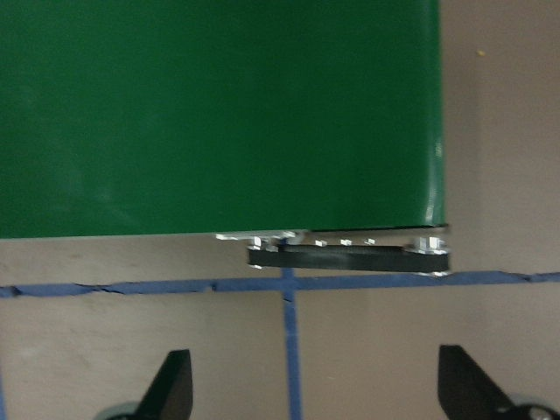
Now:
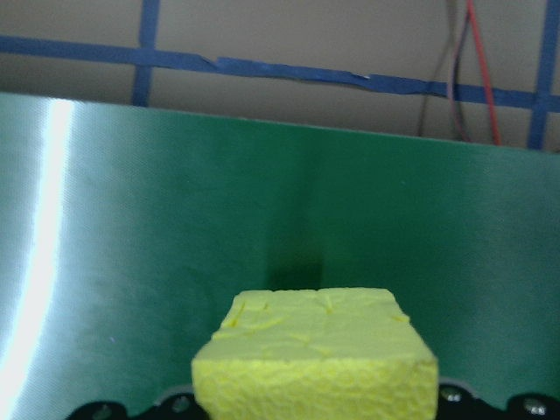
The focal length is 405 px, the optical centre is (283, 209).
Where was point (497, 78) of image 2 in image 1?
out of view
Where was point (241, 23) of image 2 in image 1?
out of view
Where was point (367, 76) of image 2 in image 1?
out of view
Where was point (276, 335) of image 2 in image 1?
out of view
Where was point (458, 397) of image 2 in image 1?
on the gripper
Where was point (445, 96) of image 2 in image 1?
out of view
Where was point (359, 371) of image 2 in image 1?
out of view
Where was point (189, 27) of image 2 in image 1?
out of view
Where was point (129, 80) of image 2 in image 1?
out of view
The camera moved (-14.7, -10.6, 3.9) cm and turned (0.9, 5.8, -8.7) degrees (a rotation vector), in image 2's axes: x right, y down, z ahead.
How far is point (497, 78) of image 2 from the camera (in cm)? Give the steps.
Match in image 1: out of view, so can't triangulate
Depth ≈ 26.4 cm
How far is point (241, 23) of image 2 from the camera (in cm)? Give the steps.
Match in image 1: out of view, so can't triangulate
Depth ≈ 25.1 cm
